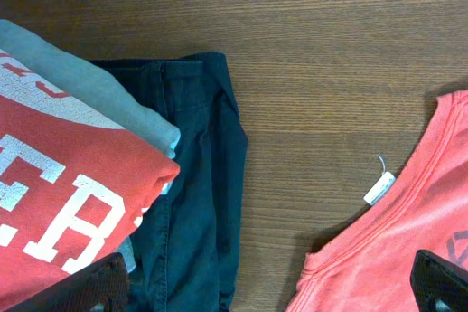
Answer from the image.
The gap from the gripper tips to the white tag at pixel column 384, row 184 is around twenty centimetres.
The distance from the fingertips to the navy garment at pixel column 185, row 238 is fifteen centimetres.
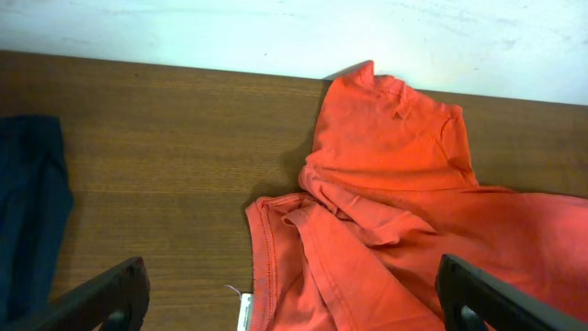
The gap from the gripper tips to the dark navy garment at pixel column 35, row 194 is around twenty-seven centimetres.
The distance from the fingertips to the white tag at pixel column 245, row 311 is twenty-one centimetres.
